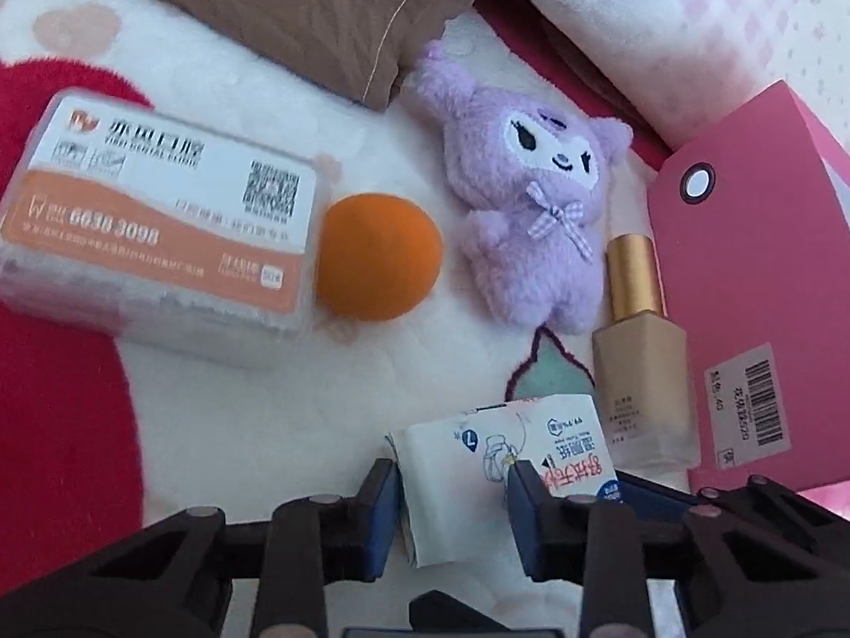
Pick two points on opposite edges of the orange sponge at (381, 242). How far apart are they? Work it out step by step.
Actual size ~ 3.8 cm
Edge pixels: (374, 320), (386, 194)
Apparent size = sqrt((386 - 374)**2 + (320 - 194)**2) = 127 px
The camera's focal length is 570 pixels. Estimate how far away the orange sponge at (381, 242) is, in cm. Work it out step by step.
Depth = focal length * actual size / apparent size = 570 * 3.8 / 127 = 17.1 cm
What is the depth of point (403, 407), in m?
0.18
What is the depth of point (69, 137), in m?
0.11
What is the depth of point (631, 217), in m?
0.29
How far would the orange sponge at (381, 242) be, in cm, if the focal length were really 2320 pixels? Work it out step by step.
Depth = focal length * actual size / apparent size = 2320 * 3.8 / 127 = 69.4 cm
